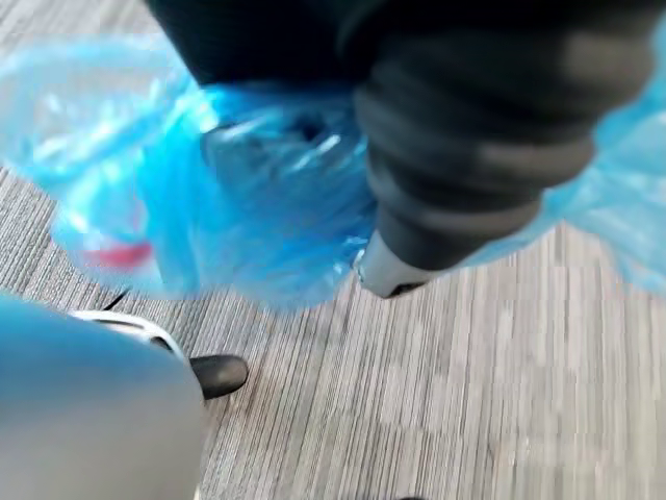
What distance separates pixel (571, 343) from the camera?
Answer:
It's roughly 0.859 m from the lens.
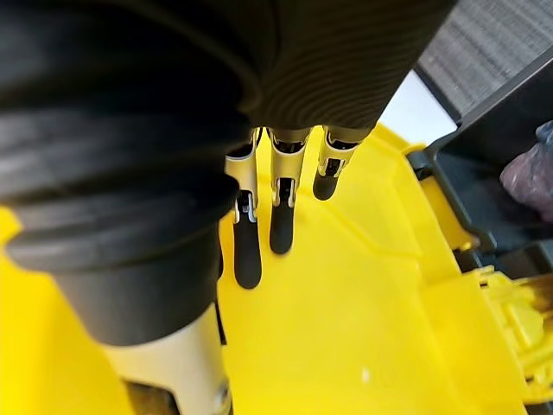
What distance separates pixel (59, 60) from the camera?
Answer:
It's roughly 0.036 m from the lens.
